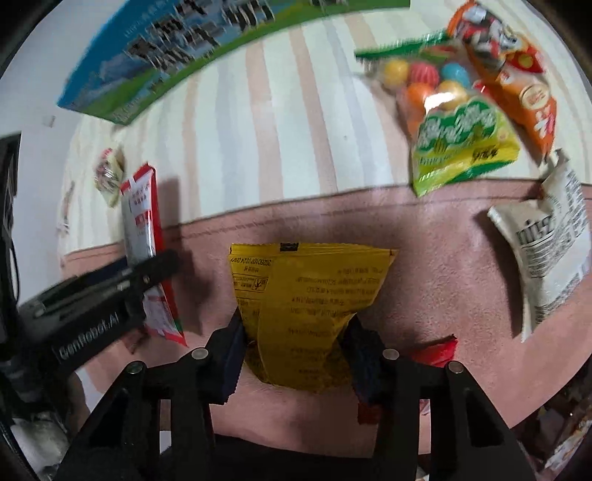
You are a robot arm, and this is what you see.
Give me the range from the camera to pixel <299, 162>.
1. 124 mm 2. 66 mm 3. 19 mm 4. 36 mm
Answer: 1
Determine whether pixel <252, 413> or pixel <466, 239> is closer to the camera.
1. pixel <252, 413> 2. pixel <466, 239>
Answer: 2
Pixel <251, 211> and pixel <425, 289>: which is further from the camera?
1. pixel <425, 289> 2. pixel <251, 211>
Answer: 2
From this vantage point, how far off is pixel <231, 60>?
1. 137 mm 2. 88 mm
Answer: 1
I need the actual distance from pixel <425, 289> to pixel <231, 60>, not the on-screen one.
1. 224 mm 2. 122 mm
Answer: 1
